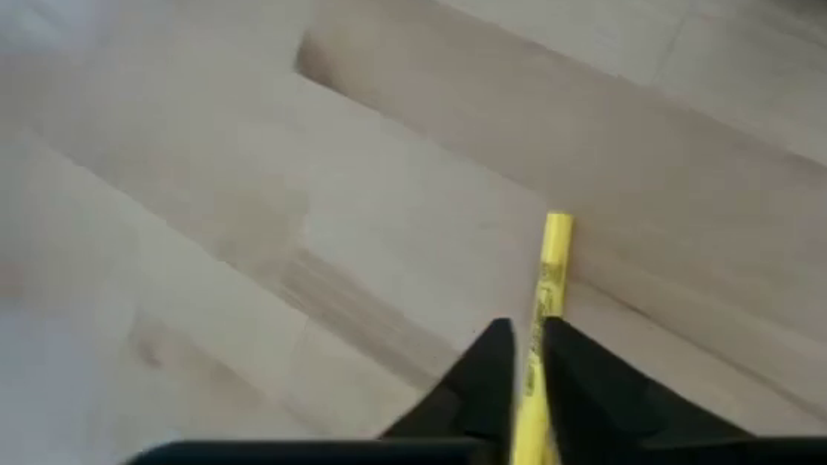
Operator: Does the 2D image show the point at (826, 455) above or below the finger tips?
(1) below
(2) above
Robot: 1
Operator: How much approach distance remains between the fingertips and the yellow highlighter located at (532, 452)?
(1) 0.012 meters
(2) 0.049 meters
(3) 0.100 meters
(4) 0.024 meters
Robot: 2
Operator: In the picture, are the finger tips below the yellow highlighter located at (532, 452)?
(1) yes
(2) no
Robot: 2
